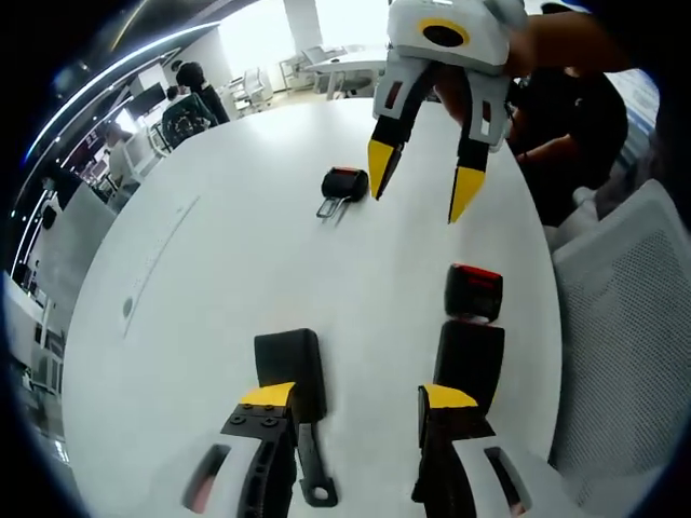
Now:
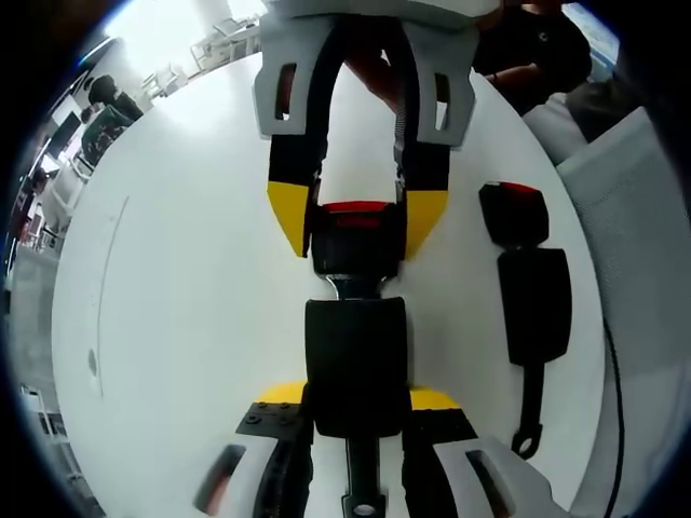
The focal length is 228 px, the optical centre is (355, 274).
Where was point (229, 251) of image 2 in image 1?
[265, 264]
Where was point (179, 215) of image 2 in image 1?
[237, 226]
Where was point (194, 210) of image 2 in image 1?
[249, 227]
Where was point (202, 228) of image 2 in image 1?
[251, 241]
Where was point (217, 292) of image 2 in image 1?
[248, 287]
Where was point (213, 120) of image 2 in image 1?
[280, 157]
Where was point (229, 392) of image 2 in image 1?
[229, 354]
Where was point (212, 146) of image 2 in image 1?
[274, 181]
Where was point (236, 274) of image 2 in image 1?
[265, 280]
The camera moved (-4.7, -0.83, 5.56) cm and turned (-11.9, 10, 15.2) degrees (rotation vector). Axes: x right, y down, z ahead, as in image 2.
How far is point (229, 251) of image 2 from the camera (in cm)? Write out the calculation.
In image 1: (265, 264)
Lens distortion: too large to triangulate
Depth by eye ≈ 15.1 cm
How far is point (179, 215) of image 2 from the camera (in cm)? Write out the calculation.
In image 1: (237, 226)
Lens distortion: too large to triangulate
Depth by eye ≈ 16.4 cm
